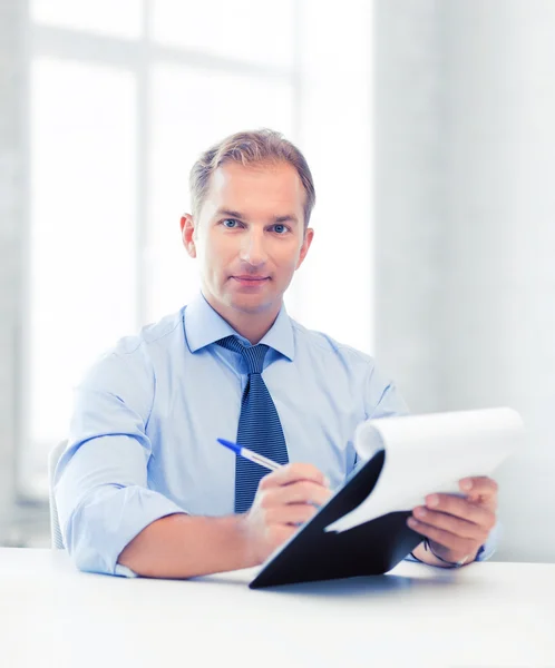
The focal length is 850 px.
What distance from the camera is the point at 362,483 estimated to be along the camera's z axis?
868 millimetres

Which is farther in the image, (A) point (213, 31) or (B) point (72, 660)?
(A) point (213, 31)

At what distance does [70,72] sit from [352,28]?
1299mm

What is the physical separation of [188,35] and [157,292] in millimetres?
1069

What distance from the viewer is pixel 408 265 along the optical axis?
12.3 feet

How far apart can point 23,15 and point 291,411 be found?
2050mm

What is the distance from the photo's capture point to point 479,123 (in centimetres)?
359

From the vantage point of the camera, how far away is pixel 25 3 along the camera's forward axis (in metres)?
2.95

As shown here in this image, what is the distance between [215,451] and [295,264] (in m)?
0.38

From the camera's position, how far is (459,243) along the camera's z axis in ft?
12.1

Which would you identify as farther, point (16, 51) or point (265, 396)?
point (16, 51)

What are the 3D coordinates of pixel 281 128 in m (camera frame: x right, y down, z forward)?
(0.02, -0.91, 3.76)

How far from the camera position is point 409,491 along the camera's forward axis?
94 centimetres

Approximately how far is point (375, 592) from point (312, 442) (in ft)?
1.98

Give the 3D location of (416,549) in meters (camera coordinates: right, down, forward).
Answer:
(0.21, 0.33, 1.30)

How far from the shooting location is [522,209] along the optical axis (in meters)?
3.36

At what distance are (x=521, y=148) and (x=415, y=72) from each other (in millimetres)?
675

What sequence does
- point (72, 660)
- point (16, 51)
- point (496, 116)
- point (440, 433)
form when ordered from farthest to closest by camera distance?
1. point (496, 116)
2. point (16, 51)
3. point (440, 433)
4. point (72, 660)

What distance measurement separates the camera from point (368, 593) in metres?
1.01

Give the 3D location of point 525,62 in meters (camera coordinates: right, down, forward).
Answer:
(0.98, -1.07, 3.37)

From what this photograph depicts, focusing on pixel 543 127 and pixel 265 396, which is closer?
pixel 265 396

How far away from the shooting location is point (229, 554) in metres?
1.08

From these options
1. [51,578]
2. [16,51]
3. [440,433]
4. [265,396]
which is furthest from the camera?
[16,51]
